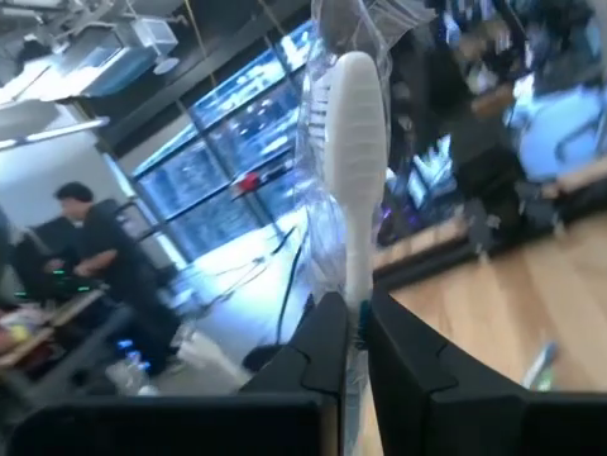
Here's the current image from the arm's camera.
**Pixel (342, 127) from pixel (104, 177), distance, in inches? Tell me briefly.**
A string stretched from pixel (342, 127) to pixel (104, 177) would measure 217.6 in.

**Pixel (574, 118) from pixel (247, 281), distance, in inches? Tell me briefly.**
A string stretched from pixel (574, 118) to pixel (247, 281) would measure 130.1 in.

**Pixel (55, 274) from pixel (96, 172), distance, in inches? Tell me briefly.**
A string stretched from pixel (55, 274) to pixel (96, 172) would measure 70.5 in.

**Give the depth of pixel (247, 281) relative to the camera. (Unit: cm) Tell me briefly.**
Pixel (247, 281) lies at roughly 441.7 cm from the camera.

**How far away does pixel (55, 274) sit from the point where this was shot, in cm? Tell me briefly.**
The z-distance from the camera to pixel (55, 274) is 358.7 cm.

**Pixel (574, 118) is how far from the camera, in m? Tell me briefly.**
The z-distance from the camera to pixel (574, 118) is 2.933 m.

